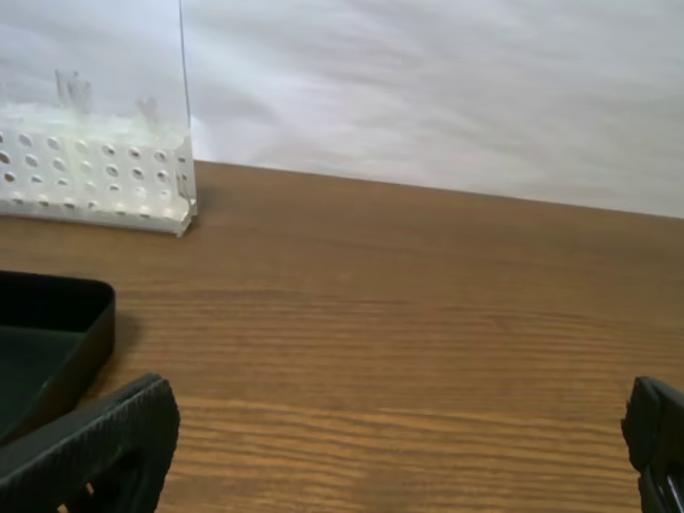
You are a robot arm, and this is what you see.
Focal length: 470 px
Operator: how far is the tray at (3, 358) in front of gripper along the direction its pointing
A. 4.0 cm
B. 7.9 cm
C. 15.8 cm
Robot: C
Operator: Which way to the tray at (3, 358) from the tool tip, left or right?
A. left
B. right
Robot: A
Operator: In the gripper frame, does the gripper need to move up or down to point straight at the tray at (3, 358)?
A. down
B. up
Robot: A
